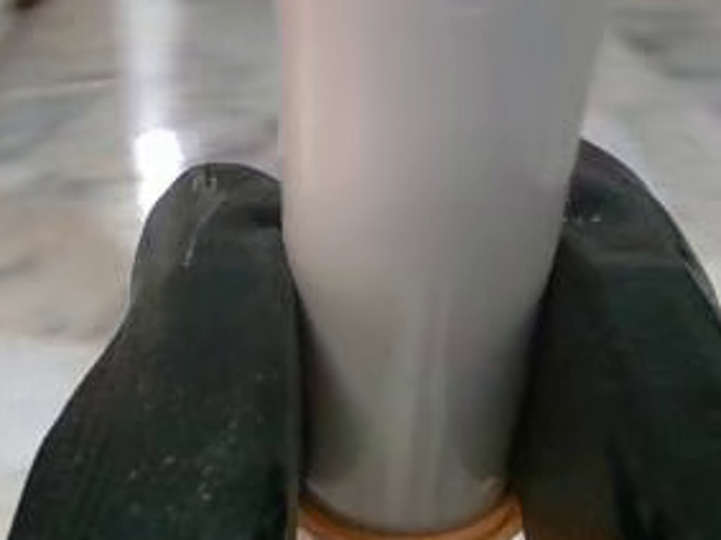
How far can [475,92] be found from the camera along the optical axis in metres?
0.064

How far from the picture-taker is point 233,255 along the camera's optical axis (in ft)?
0.241

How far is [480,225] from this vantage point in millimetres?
70

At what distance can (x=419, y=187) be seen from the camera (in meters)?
0.067

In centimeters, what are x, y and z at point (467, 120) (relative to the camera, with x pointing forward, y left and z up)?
(6.5, -0.7, 0.9)

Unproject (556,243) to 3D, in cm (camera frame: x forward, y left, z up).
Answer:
(8.0, -1.5, 0.2)

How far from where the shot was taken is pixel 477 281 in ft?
0.242

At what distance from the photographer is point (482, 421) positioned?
8.5 centimetres

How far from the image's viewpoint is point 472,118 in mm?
65

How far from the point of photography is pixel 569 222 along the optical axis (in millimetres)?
84

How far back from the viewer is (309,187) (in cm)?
7.1

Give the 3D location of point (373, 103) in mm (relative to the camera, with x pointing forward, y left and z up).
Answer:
(64, -1, 11)

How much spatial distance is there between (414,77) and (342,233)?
0.013 metres
